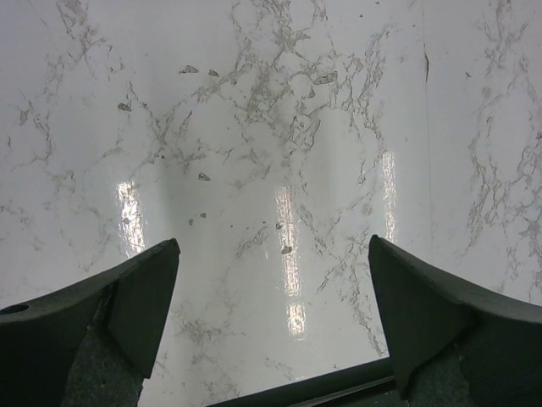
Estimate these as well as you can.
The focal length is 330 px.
(1) Measure the spot at (19, 203) to the spot at (158, 28), straight line. Use m. Use a full sentence.
Solution: The distance from the spot at (19, 203) to the spot at (158, 28) is 0.179 metres.
(2) How far does the spot at (158, 28) lie from the point of view of this shot? Use m. Use a full sentence.
Solution: Seen from the camera, the spot at (158, 28) lies at a depth of 0.271 metres.
(3) Is it more than 0.7 metres from the camera to the spot at (283, 65)? Answer yes or no.
Solution: no
(4) What depth does the camera see the spot at (467, 354) at? Use m. Use a full sentence.
Solution: The spot at (467, 354) lies at roughly 0.071 metres from the camera.
